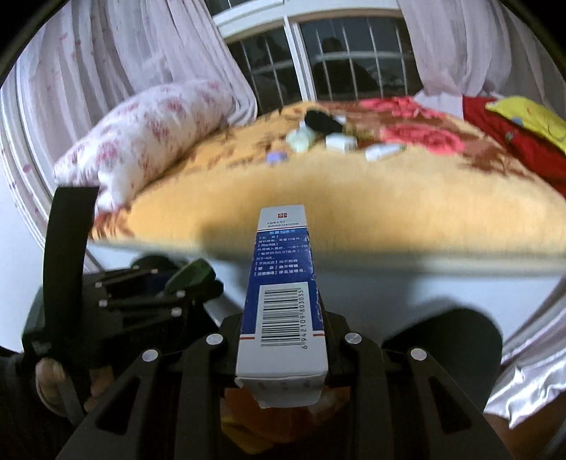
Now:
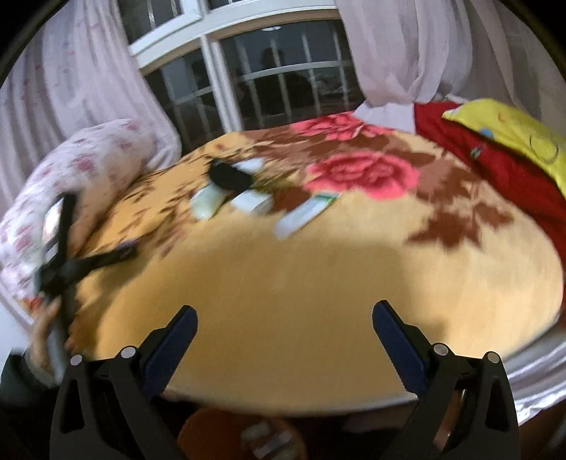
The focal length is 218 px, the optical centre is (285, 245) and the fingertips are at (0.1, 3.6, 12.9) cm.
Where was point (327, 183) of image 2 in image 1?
[397, 139]
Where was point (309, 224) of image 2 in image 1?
[390, 158]
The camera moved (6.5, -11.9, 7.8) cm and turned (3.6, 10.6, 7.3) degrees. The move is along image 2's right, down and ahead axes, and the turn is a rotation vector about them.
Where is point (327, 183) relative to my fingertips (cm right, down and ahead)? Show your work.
In image 1: (397, 139)
Lens distortion: too large to triangulate
Depth by eye: about 34.8 cm
Right of the camera: about 7.0 cm
Down from the camera: about -10.4 cm
From the fingertips = (right, down, depth) - fingertips = (7.0, -10.4, 34.8) - (0.1, 3.6, 12.9) = (6.9, -14.0, 21.9) cm
Would the fingertips close on that exact spot? no
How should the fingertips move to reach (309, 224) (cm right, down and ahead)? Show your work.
In image 1: (390, 158)
Lens distortion: too large to triangulate
Depth by eye: about 27.2 cm
Right of the camera = (x - centre x) * depth / focal length = (309 - 285) * 27.2 / 218 = 3.0 cm
Down from the camera = (y - centre y) * depth / focal length = (224 - 245) * 27.2 / 218 = -2.6 cm
From the fingertips = (right, down, depth) - fingertips = (3.0, -2.6, 27.2) - (0.1, 3.6, 12.9) = (2.9, -6.2, 14.3) cm
Would the fingertips close on that exact spot? no
